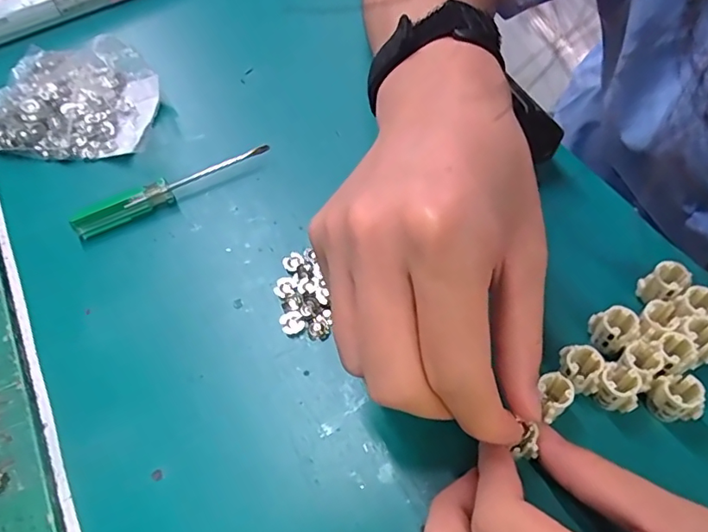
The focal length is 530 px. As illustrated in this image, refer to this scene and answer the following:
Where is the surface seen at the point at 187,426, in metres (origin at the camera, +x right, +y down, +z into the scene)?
(-0.076, 0.073, 0.241)

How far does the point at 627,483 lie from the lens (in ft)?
0.612

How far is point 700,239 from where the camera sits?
31.0 centimetres

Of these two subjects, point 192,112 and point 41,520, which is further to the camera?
point 192,112

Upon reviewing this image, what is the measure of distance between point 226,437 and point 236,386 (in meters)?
0.024

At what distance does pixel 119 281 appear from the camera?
28.5 centimetres

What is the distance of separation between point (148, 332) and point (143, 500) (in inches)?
3.14

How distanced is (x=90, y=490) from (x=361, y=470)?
119mm

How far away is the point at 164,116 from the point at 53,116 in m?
0.069

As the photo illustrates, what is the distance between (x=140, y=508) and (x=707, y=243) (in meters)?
0.328

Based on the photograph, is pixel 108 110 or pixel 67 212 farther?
pixel 108 110

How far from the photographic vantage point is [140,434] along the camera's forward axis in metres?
0.241

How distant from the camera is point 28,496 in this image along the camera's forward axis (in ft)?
0.749

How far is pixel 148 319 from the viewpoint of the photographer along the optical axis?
0.895 ft

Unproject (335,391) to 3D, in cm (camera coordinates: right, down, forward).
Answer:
(-0.9, 5.8, 24.4)

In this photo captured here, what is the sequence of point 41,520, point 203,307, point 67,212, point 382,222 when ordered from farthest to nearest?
1. point 67,212
2. point 203,307
3. point 41,520
4. point 382,222

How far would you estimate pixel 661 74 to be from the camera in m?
0.290

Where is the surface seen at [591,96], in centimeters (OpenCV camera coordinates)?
(20.6, -14.7, 45.8)

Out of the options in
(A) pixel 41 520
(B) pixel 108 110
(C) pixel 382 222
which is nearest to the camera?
(C) pixel 382 222

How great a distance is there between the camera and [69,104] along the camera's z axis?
34.5cm

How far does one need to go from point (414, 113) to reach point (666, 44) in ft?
0.539

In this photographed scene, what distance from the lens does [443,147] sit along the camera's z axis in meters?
0.180
